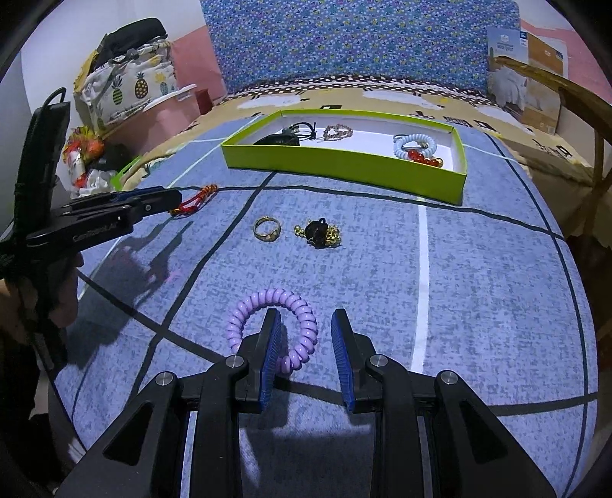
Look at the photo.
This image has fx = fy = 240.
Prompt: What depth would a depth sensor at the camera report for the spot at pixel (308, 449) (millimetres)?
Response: 83 mm

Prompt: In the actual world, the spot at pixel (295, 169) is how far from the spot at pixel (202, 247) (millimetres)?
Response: 126 mm

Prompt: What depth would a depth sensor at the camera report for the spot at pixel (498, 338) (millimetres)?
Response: 100 mm

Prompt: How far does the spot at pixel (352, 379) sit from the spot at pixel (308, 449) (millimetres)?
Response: 52 mm

